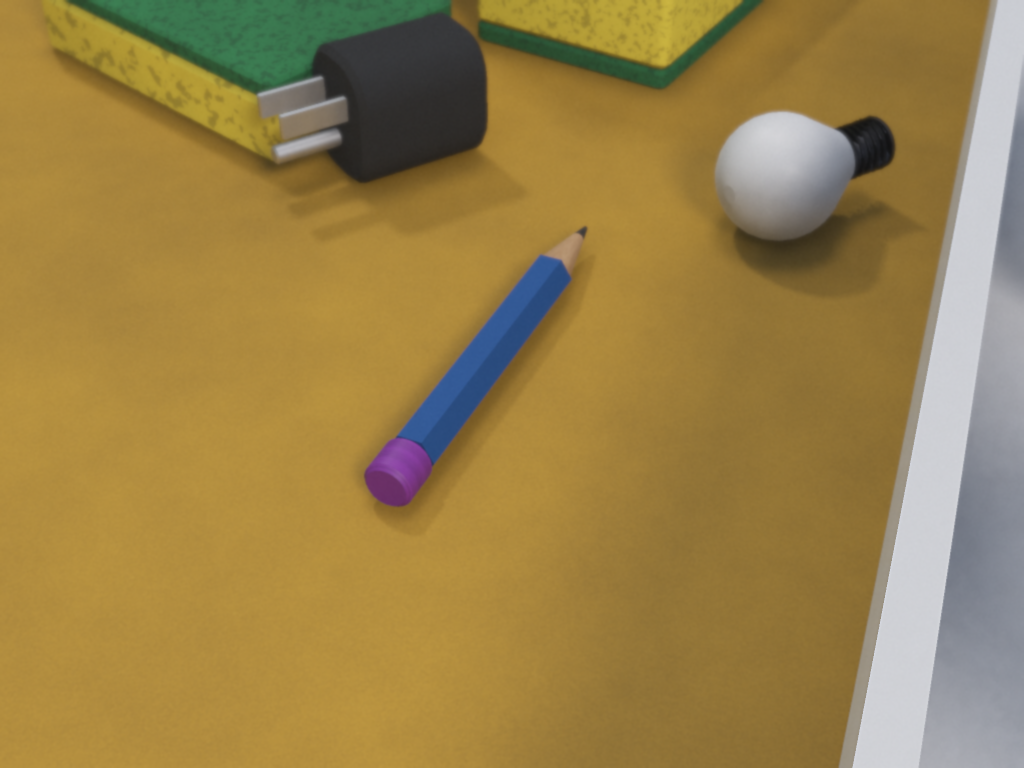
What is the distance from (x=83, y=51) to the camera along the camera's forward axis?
43.1 centimetres

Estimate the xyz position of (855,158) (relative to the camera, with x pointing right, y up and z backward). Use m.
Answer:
(0.084, 0.055, -0.360)

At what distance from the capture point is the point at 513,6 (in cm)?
43.5

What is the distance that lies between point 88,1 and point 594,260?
0.560ft

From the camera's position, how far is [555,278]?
1.104 ft

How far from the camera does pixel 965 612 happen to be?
0.265m

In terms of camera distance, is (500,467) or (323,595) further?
(500,467)

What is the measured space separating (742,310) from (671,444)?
0.051 m

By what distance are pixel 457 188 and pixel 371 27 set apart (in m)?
0.055

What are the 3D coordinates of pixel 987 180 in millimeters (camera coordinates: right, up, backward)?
(79, 34, -243)

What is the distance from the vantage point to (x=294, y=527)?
0.286 metres

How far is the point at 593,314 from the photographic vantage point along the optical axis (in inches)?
13.39

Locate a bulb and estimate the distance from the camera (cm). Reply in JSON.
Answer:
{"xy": [795, 170], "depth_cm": 34.2}

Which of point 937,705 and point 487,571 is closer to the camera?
point 937,705

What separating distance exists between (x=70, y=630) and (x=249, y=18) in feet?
0.659

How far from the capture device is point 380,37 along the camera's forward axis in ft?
1.224

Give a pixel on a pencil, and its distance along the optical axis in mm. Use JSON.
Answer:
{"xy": [470, 378], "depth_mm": 306}

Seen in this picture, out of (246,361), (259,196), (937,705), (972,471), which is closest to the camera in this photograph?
(937,705)

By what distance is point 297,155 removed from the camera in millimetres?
374
